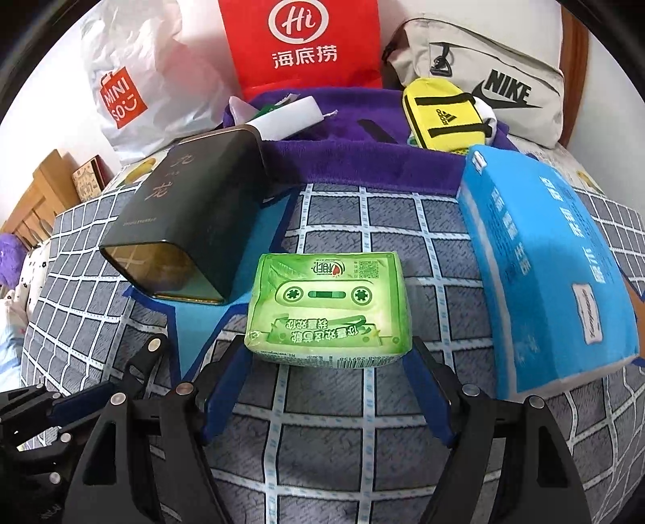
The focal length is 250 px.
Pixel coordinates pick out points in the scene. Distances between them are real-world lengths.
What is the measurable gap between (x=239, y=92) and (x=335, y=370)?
44.9 centimetres

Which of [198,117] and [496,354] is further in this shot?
[198,117]

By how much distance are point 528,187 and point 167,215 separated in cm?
19.4

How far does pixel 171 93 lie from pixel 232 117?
5.20 inches

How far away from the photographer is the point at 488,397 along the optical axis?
2.57 inches

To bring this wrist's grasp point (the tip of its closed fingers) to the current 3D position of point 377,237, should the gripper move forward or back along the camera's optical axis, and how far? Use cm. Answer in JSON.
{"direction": "forward", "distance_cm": 2.9}

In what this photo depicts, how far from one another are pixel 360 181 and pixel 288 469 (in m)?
0.195

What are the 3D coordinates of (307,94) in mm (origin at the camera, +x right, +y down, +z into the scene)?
(-29, -263, 294)

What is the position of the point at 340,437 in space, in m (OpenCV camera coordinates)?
(0.006, 0.073, 0.094)

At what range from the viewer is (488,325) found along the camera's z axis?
0.120 meters

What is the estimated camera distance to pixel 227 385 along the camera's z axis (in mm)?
82

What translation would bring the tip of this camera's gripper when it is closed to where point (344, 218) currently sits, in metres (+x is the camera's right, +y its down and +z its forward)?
(0.010, -0.075, 0.041)

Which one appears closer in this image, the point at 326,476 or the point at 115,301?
the point at 326,476

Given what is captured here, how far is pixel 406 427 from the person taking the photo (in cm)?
9.4

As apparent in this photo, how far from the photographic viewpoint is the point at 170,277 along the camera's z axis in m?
0.122

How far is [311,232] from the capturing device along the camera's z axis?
0.165m

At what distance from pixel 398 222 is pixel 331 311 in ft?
0.297

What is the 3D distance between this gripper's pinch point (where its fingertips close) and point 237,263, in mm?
76

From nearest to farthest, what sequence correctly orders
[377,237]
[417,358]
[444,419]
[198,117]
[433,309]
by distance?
[444,419] → [417,358] → [433,309] → [377,237] → [198,117]

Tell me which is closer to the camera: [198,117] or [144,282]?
[144,282]

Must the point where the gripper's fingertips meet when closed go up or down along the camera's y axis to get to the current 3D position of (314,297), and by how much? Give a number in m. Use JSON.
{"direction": "up", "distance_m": 0.026}

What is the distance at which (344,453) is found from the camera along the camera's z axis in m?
0.090

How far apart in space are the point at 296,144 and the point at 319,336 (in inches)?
5.64

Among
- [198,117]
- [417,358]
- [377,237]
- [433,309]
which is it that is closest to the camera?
[417,358]

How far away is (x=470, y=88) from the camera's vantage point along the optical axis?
0.781 feet

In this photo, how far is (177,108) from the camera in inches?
10.17

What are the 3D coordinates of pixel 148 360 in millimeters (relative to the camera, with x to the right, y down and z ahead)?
(-107, 52, 113)
